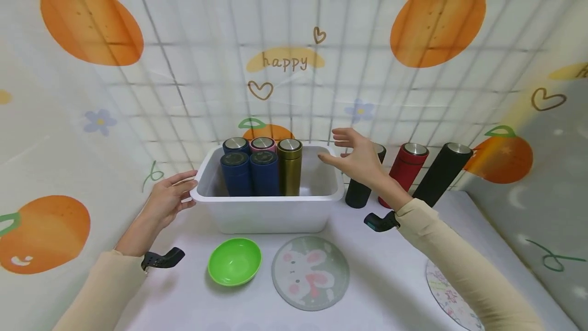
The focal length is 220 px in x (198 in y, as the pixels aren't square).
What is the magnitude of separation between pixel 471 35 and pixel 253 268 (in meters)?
0.656

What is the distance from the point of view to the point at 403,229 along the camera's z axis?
0.359 m

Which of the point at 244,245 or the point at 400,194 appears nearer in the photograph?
the point at 400,194

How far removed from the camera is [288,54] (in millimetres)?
445

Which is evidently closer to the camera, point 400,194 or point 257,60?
point 400,194

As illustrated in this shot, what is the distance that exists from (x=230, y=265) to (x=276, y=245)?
0.126 m

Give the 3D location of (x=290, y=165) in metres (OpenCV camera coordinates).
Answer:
(-0.012, 0.001, 0.576)

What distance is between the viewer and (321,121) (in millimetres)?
568

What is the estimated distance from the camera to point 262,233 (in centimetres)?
56.7

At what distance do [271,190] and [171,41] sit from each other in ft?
1.343

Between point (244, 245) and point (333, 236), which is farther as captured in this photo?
point (333, 236)

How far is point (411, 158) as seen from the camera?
0.543 meters

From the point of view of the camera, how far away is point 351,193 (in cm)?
66.3

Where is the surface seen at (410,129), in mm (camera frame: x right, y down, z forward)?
(286, -98, 549)

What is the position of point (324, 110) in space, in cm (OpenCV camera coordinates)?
(7.2, -14.8, 54.2)

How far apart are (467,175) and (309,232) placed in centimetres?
52.1

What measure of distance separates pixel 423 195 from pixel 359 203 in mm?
190

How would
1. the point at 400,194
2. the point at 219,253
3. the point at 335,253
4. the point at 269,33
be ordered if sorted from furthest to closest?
the point at 335,253
the point at 219,253
the point at 269,33
the point at 400,194

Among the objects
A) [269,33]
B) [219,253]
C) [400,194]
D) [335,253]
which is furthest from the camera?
[335,253]

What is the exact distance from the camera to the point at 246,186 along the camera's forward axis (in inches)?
21.46

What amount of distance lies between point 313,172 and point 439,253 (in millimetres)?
390

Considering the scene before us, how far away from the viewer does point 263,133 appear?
589 mm

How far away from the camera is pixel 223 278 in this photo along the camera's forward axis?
451 millimetres
